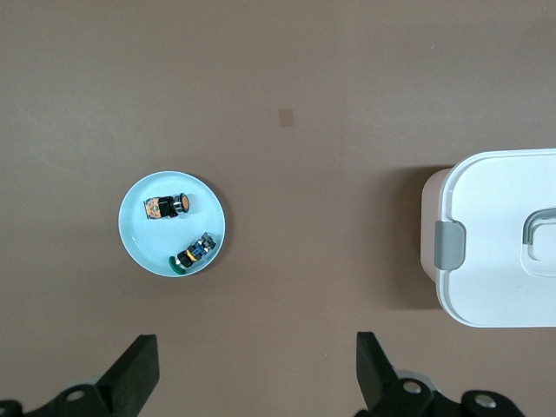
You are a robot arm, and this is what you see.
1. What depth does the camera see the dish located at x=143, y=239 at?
approx. 59.6 cm
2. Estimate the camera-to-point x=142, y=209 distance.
approx. 59.0 cm
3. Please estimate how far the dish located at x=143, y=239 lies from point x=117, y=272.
approx. 8.1 cm
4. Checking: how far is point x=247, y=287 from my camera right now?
approx. 60.5 cm
